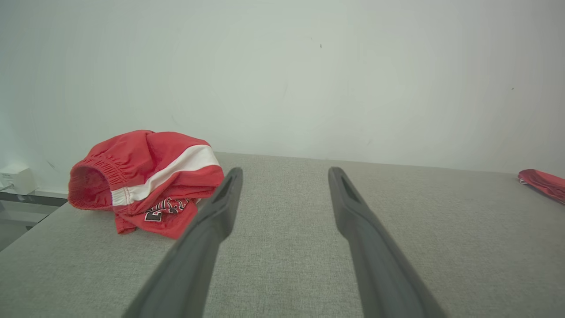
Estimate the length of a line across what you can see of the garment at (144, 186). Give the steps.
Actual size ≈ 12.2 cm
Edge pixels: (141, 228), (150, 131)
Apparent size = √((150 - 141)² + (228 - 131)²) = 97 px
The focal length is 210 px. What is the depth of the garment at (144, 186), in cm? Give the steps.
Depth = focal length · actual size / apparent size = 210 · 12.2 / 97 = 26.4 cm
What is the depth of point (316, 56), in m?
0.553
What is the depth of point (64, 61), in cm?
55.5
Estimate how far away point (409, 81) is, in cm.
57.6
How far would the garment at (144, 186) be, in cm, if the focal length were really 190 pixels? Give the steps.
Depth = focal length · actual size / apparent size = 190 · 12.2 / 97 = 23.9 cm
